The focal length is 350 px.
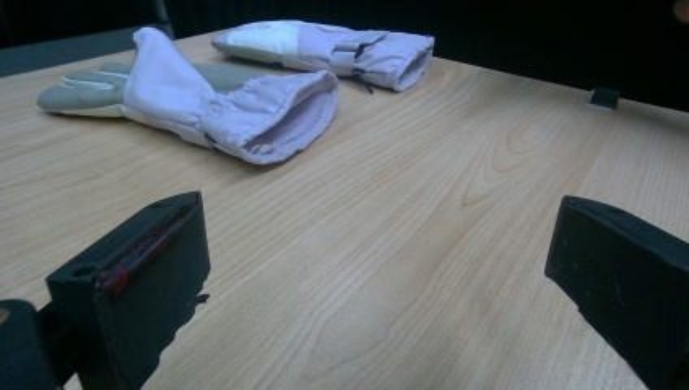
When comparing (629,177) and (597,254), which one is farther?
(629,177)

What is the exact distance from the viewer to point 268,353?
134 mm

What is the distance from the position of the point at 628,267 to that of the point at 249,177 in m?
0.199

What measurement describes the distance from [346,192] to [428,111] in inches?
5.41

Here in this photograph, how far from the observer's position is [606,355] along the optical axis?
134 mm

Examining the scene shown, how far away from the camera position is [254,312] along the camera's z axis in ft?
0.485

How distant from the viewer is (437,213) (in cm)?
20.0

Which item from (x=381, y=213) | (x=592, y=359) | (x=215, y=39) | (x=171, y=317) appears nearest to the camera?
(x=171, y=317)

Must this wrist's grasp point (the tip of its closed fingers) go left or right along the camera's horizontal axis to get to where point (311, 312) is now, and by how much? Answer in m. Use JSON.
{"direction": "left", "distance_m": 0.024}

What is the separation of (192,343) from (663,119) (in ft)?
1.235

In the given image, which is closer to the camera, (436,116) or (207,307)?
(207,307)

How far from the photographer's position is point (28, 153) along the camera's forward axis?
0.251 metres

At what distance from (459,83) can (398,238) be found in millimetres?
238

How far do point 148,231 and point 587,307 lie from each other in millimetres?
96

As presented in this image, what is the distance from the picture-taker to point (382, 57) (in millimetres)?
333

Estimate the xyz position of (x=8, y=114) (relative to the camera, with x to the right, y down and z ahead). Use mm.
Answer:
(-289, -70, 302)

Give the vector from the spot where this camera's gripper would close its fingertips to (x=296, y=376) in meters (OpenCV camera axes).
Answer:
(-0.027, 0.058, 0.014)

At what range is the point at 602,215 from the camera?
76 mm

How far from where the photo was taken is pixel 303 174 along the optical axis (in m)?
0.230

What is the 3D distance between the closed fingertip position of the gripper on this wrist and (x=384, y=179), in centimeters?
11.5

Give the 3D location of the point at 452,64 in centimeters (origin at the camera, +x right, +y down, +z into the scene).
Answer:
(12.5, -15.2, 40.7)

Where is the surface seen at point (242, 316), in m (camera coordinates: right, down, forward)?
(-0.042, 0.050, 0.147)

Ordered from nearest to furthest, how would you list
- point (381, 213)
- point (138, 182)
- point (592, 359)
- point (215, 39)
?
point (592, 359), point (381, 213), point (138, 182), point (215, 39)

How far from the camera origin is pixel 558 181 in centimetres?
22.5

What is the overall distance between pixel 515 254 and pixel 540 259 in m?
0.011

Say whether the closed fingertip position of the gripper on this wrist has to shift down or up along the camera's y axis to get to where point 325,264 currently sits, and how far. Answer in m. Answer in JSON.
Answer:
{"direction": "down", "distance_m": 0.026}
